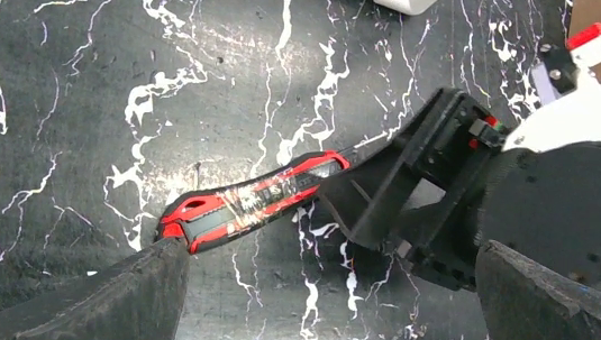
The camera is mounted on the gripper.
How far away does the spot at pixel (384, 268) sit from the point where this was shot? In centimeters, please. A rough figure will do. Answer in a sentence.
The range from the camera to the spot at pixel (384, 268) is 38 cm.
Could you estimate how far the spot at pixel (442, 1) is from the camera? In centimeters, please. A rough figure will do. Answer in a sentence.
Relative to the camera, the spot at pixel (442, 1) sits at a depth of 45 cm.
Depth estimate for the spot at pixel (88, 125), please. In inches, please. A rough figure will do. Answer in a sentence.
The estimated depth of the spot at pixel (88, 125) from the camera is 13 in.
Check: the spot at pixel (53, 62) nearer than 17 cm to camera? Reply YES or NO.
NO
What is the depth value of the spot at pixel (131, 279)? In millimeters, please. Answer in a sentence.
The z-distance from the camera to the spot at pixel (131, 279) is 112 mm.
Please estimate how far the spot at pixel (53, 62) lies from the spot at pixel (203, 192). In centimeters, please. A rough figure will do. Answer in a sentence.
The straight-line distance between the spot at pixel (53, 62) and the spot at pixel (203, 192) is 13 cm.
